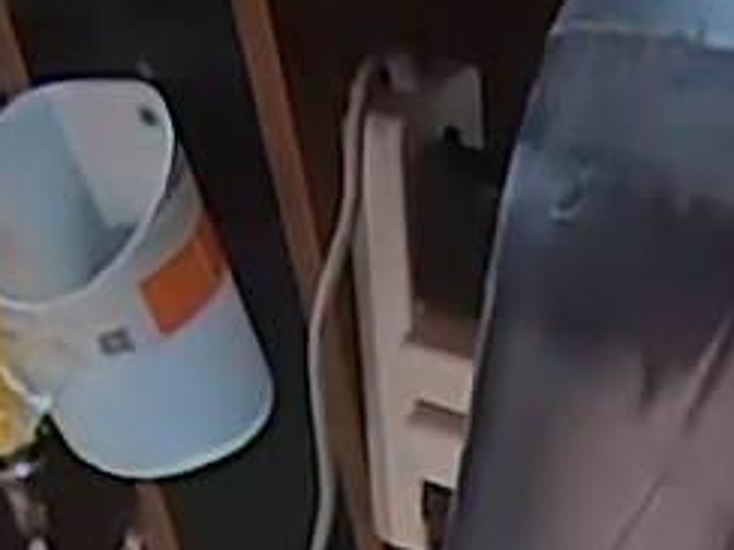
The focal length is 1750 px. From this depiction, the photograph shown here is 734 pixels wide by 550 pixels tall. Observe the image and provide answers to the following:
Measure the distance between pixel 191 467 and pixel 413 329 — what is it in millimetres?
111

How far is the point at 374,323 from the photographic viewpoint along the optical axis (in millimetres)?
752

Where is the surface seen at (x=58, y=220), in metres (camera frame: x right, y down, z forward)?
(-0.129, -0.023, 0.754)

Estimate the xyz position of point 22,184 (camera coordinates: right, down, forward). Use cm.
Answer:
(-14.2, -3.8, 74.5)

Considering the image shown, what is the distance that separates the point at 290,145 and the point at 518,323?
468 mm

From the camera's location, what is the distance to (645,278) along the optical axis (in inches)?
9.00

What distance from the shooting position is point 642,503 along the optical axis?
0.755 ft

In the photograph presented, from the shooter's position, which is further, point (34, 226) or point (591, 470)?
point (34, 226)

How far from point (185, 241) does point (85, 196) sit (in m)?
0.069

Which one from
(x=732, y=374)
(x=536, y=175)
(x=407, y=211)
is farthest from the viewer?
(x=407, y=211)

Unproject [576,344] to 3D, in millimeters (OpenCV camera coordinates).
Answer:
(28, 9, 236)

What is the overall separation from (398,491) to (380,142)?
178 millimetres

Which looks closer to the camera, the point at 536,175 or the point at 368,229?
the point at 536,175

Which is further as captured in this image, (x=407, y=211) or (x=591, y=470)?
(x=407, y=211)

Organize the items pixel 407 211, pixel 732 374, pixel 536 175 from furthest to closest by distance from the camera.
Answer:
pixel 407 211 → pixel 536 175 → pixel 732 374

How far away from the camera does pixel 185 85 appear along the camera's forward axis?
704 mm

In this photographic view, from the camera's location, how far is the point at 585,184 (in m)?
0.237

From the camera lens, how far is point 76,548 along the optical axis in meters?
1.150

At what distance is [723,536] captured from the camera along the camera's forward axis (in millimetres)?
228

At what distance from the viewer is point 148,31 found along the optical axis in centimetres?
69.8

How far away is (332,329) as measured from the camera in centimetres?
75.4
